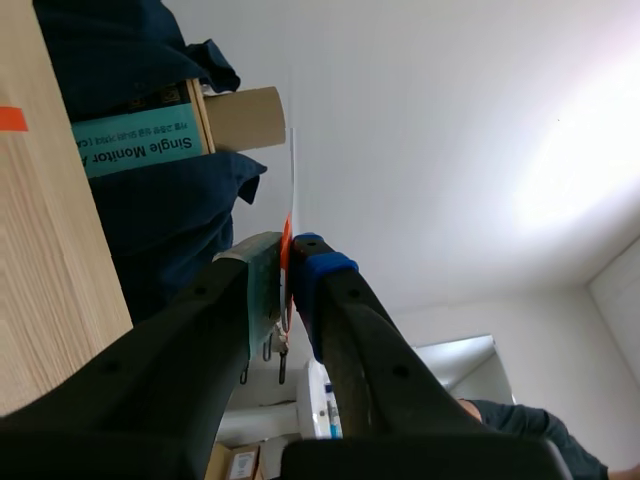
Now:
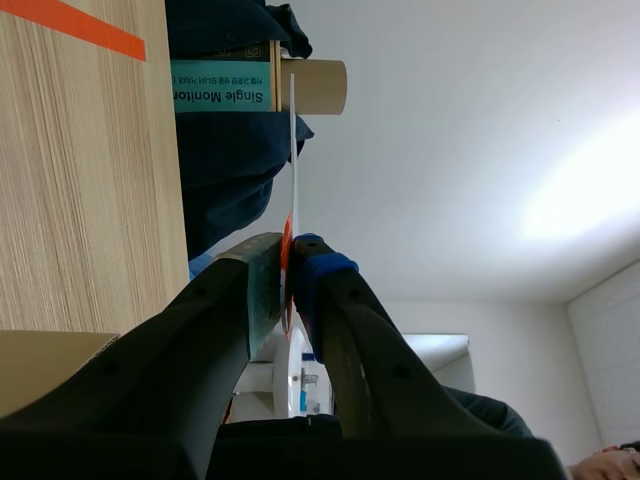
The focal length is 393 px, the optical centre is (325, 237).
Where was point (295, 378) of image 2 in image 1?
[322, 413]
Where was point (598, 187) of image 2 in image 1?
[591, 160]
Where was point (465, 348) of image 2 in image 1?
[491, 348]
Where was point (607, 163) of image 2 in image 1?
[594, 134]
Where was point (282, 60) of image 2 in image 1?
[206, 98]
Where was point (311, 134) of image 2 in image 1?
[263, 168]
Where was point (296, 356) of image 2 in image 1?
[319, 389]
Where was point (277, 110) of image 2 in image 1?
[210, 152]
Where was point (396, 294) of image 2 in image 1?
[409, 306]
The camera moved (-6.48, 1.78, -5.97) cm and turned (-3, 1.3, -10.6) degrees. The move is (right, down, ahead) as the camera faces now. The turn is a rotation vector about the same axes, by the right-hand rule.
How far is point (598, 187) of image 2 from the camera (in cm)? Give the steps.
Same point in image 1: (591, 160)
Lens distortion: small
Corrected for the turn = (591, 160) rotated by (3, -1.3, 10.6) degrees = (592, 189)
Parallax in x = 592 − 598 = -6 px, too small to triangulate
Depth by eye ≈ 142.6 cm
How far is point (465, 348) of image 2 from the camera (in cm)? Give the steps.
Same point in image 1: (491, 348)
Lens distortion: small
Corrected for the turn = (491, 348) rotated by (3, -1.3, 10.6) degrees = (458, 352)
Parallax in x = 458 − 465 = -7 px, too small to triangulate
Depth by eye ≈ 246.2 cm
